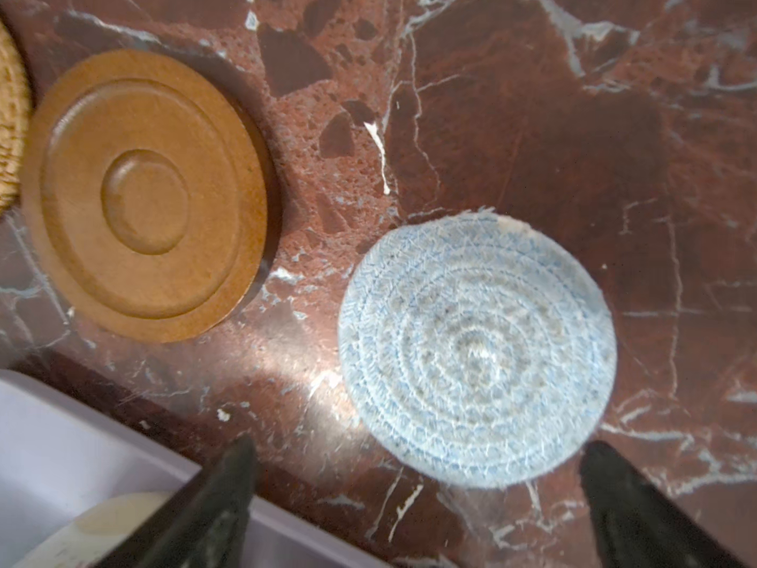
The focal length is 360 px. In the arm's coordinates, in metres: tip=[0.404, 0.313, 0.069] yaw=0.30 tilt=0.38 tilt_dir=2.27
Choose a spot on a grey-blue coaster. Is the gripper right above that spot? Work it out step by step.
Grey-blue coaster: pixel (478, 351)
Going straight down, the gripper lands at: (429, 366)
Offset right in the image: about 0.019 m
Offset up in the image: about 0.007 m
Image right, in the arm's axes = (cos(yaw), sin(yaw)) = (cos(0.30), sin(0.30)) = (0.955, 0.296)
Image up, in the arm's axes = (-sin(yaw), cos(yaw)) = (-0.296, 0.955)
Move = offset right * image right + offset up * image up = 0.019 * (0.955, 0.296) + 0.007 * (-0.296, 0.955) = (0.016, 0.012) m
Goal = tip + move = (0.404, 0.313) + (0.016, 0.012) = (0.420, 0.325) m
Length of the move = sqrt(0.016^2 + 0.012^2) = 0.02000 m
Lined up (within 0.02 m)? 0.02000 >= 0.02, so no
